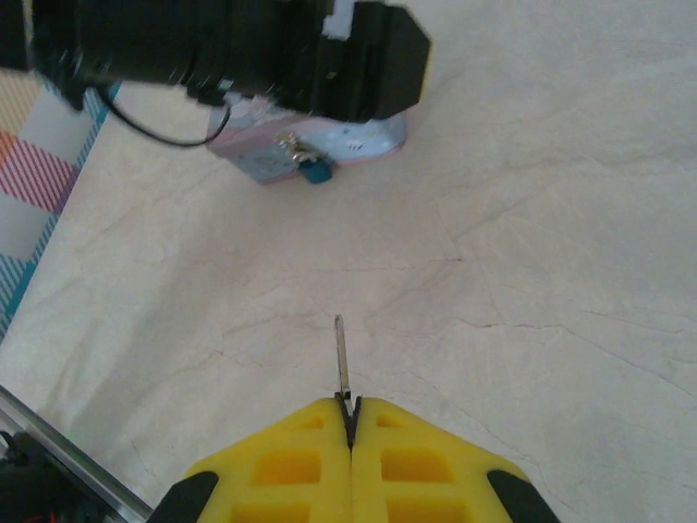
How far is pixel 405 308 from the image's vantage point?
331mm

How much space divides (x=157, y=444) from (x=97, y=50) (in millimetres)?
359

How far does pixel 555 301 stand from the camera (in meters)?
0.281

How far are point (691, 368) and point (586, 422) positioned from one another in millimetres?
63

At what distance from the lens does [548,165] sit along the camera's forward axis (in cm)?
31.3

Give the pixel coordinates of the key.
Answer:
(342, 354)

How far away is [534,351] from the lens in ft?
0.912

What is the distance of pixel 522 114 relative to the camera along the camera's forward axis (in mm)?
335

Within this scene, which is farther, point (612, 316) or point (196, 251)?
point (196, 251)

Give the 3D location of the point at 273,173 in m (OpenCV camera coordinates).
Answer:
(-0.069, -0.089, 0.427)

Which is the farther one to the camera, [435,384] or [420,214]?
[420,214]

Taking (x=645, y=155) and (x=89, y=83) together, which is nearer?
(x=89, y=83)

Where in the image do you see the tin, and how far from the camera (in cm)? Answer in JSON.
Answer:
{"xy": [365, 140], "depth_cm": 36.3}

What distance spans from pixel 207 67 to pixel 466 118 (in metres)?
0.228

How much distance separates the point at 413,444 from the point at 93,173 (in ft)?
2.352

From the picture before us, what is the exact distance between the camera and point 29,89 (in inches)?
25.60

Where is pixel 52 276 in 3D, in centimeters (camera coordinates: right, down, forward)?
(-41.6, 1.9, 60.7)

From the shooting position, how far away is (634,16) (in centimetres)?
31.7

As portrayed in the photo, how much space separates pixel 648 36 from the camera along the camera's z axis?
0.308 m
